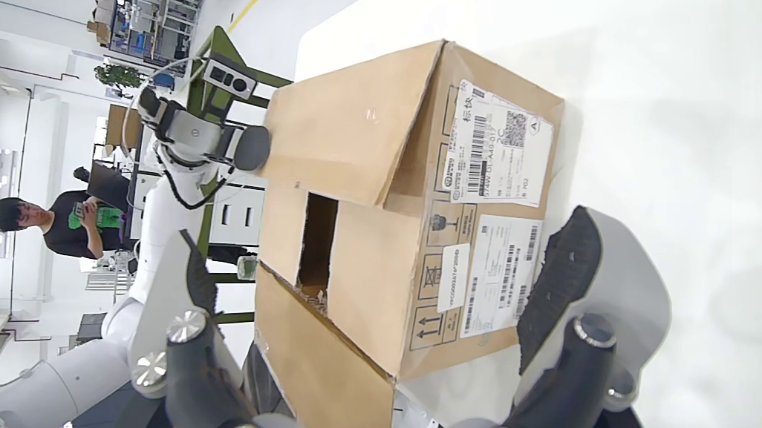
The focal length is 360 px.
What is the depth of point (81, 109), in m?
5.277
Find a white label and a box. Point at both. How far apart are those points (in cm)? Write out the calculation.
White label: at (506, 242), depth ~ 29.2 cm
Box: at (408, 169), depth ~ 24.2 cm
Difference in the image plane ~ 10.2 cm
Depth difference = 29.2 - 24.2 = 5.0 cm
Total distance = sqrt(difference in the image plane**2 + depth difference**2) = sqrt(10.2**2 + 5.0**2) = 11.4 cm
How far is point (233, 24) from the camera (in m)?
3.754
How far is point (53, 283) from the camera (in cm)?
490.9
